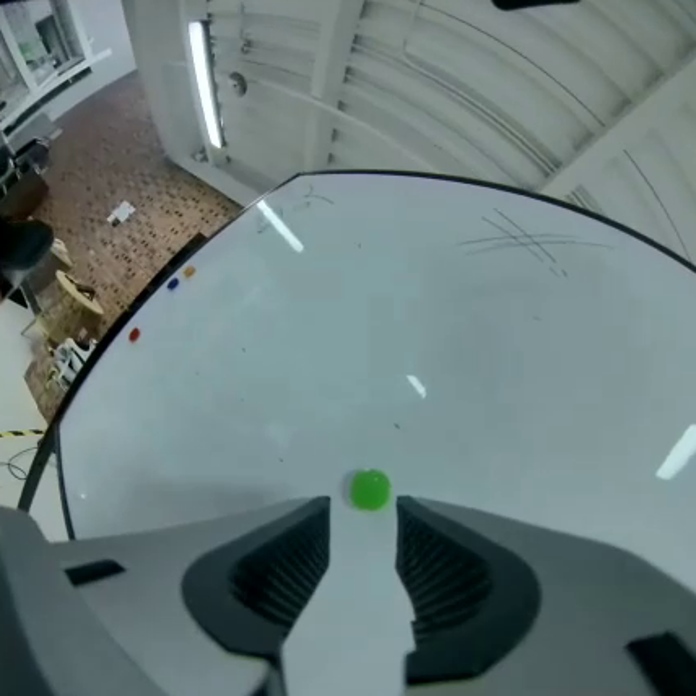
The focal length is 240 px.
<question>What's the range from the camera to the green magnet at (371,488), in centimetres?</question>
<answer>17.2 centimetres</answer>
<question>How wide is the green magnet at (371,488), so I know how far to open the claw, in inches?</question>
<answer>1.2 inches</answer>
